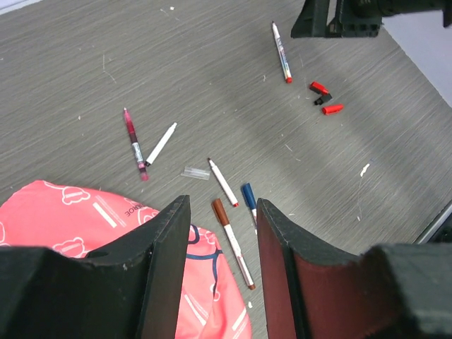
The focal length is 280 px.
- L/R of the black cap at pixel [323, 99] w.r.t. gripper: Right
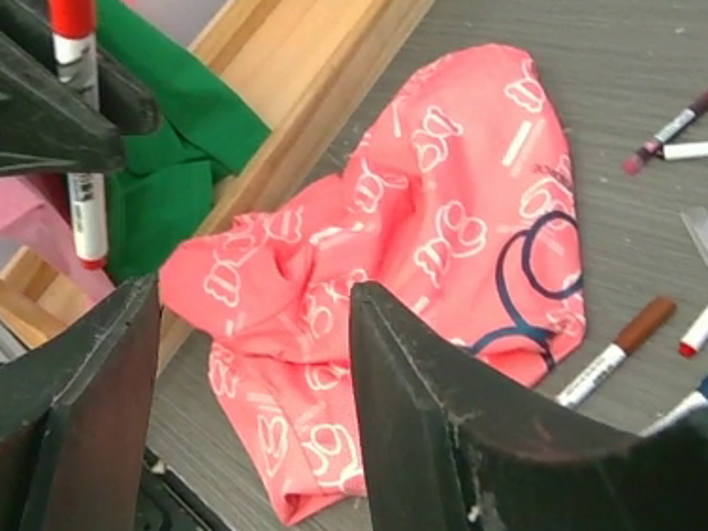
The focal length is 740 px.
- L/R of the pink patterned cloth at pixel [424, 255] w.r.t. gripper: Right
